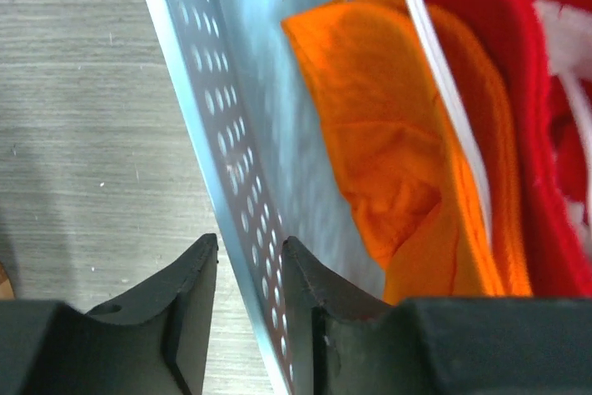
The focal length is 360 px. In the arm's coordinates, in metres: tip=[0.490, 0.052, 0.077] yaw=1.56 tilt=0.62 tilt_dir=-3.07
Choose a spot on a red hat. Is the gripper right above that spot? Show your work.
Red hat: at (547, 162)
Where the gripper would land: (247, 243)
Offset right in the picture ≈ 0.062 m
Offset up in the picture ≈ 0.046 m
Picture right, in the arm's axes = (cos(yaw), sin(yaw)) = (cos(1.56), sin(1.56)) = (0.011, 1.000)
Picture up, in the arm's axes = (-sin(yaw), cos(yaw)) = (-1.000, 0.011)
Move = offset right · picture right + offset up · picture up = 0.062 · (0.011, 1.000) + 0.046 · (-1.000, 0.011) = (-0.045, 0.063) m
Goal = tip + move = (0.490, 0.052) + (-0.045, 0.063) = (0.445, 0.115) m
Length of the move = √((-0.045)² + 0.063²) = 0.077 m
Lined up (within 0.02 m)? 0.077 ≥ 0.02, so no
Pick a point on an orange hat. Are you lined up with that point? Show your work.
Orange hat: at (380, 145)
Where the gripper would land: (247, 243)
Offset right in the picture ≈ 0.058 m
Offset up in the picture ≈ 0.038 m
Picture right, in the arm's axes = (cos(yaw), sin(yaw)) = (cos(1.56), sin(1.56)) = (0.011, 1.000)
Picture up, in the arm's axes = (-sin(yaw), cos(yaw)) = (-1.000, 0.011)
Move = offset right · picture right + offset up · picture up = 0.058 · (0.011, 1.000) + 0.038 · (-1.000, 0.011) = (-0.037, 0.058) m
Goal = tip + move = (0.490, 0.052) + (-0.037, 0.058) = (0.453, 0.110) m
Length of the move = √((-0.037)² + 0.058²) = 0.069 m
Lined up (within 0.02 m)? 0.069 ≥ 0.02, so no
